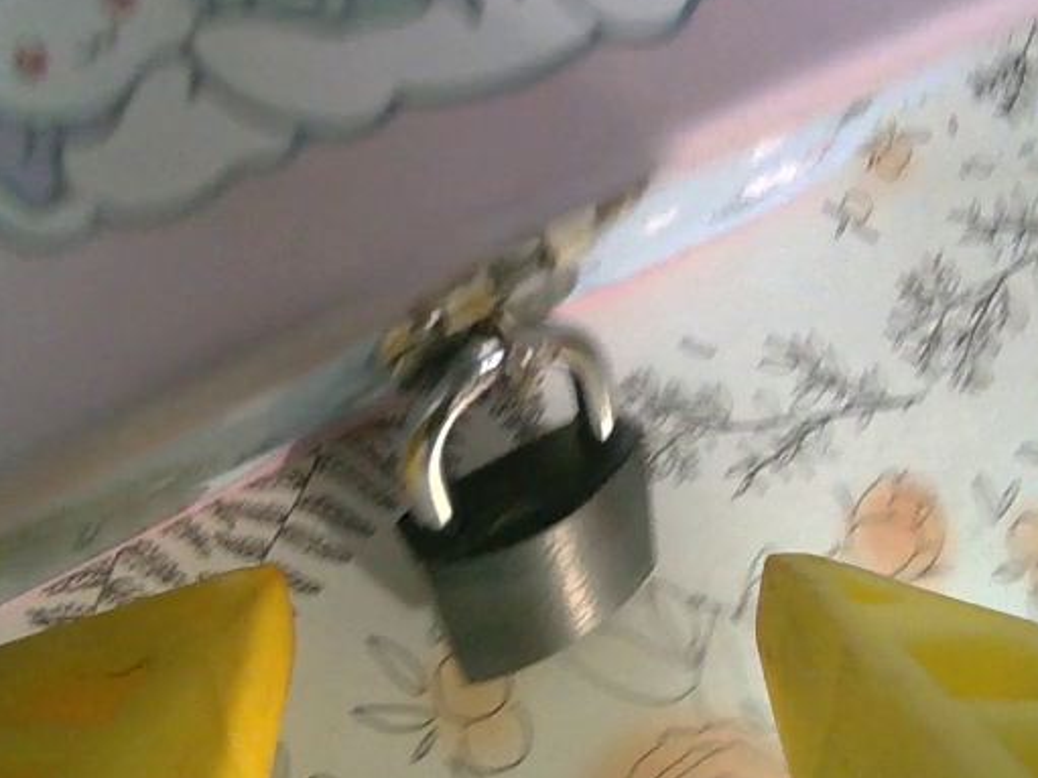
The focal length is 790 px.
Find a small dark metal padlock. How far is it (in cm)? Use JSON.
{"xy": [533, 545], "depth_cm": 9.0}
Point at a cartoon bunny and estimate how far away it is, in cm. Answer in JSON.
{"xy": [53, 45], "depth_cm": 4.8}
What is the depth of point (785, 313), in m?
0.136
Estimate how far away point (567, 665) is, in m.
0.113
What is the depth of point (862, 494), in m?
0.129
